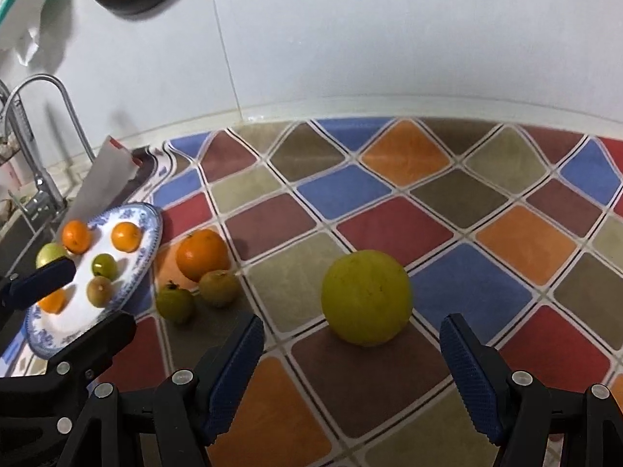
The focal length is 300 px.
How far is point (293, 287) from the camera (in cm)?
20.1
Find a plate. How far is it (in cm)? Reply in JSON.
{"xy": [147, 251], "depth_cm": 23.0}
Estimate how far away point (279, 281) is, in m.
0.21
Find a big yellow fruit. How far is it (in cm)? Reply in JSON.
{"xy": [366, 297], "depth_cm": 14.2}
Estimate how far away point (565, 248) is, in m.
0.20
